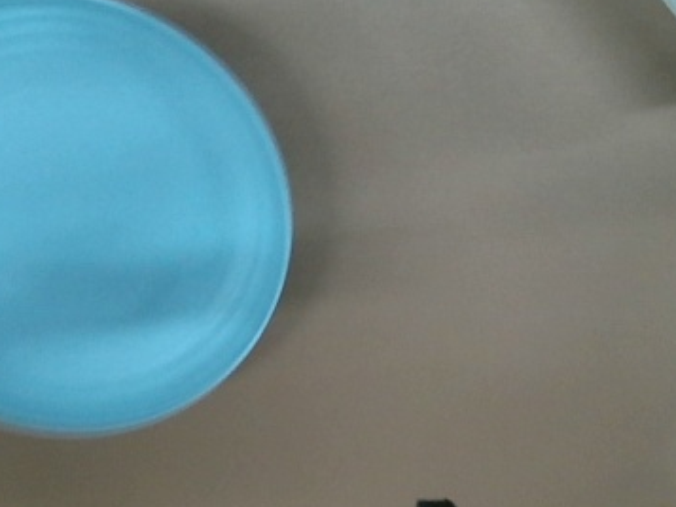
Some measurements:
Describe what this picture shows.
A blue plate sits partly in view on the left of a plain brownish-grey surface, with a small dark object at the bottom edge and a bit of something pale in the top right corner.
Checking: how far is the spot at pixel (x=508, y=184) from my camera right now?
Depth: 34.1 centimeters.
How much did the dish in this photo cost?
The photo can't show what the dish cost.
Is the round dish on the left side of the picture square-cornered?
No, the dish has a smoothly curved edge with no corners.
Work out how far the blue plate near (x=57, y=207) is from the spot at pixel (x=658, y=464).
It comes to 33.7 centimeters.
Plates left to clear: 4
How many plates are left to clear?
There are 4 plates left to clear.
Tell me how far into the scene the spot at pixel (x=300, y=453) sits, measured from the camera.
Its depth is about 38.2 centimeters.
At what distance from the camera does the blue plate near (x=57, y=207) appear?
It's roughly 31.6 centimeters from the lens.
